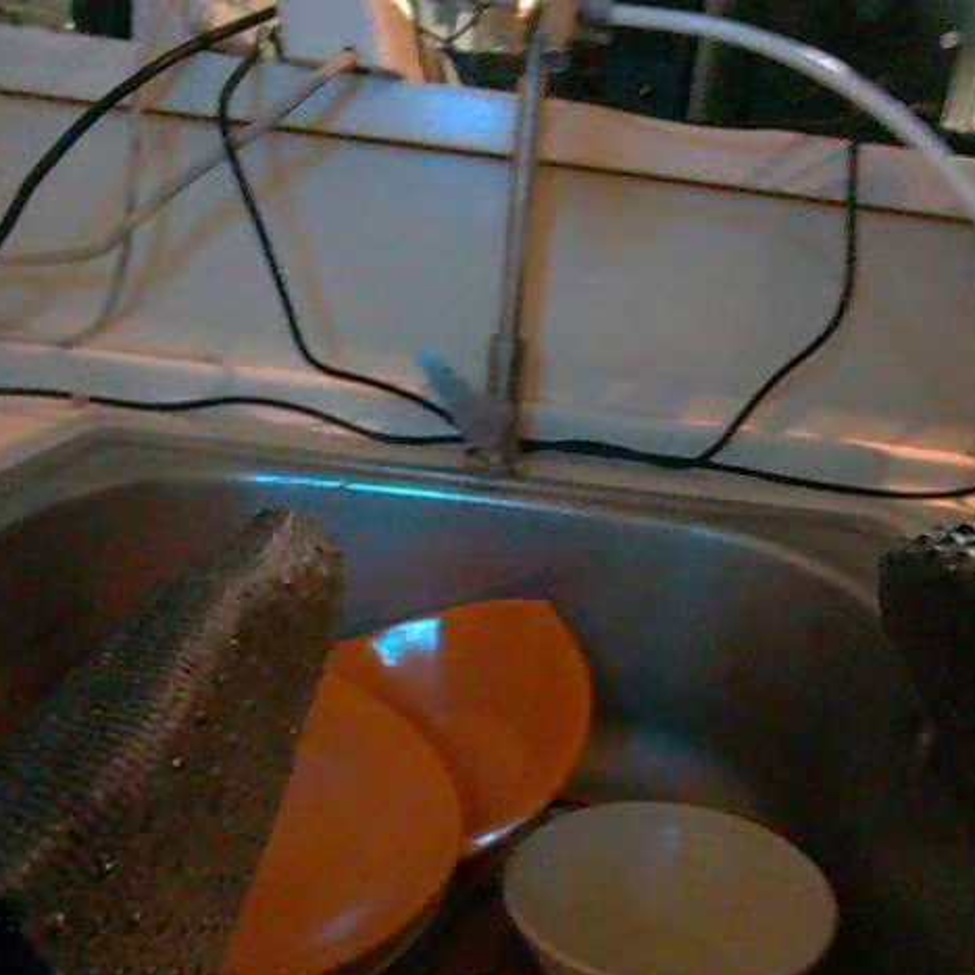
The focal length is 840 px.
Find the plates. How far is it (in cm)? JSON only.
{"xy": [455, 730], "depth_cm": 52.1}
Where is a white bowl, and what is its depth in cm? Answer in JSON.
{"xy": [665, 903], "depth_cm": 44.3}
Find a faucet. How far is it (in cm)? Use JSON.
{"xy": [511, 251], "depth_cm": 52.8}
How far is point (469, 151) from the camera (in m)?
0.545
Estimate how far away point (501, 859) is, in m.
0.456
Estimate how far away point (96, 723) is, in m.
0.060
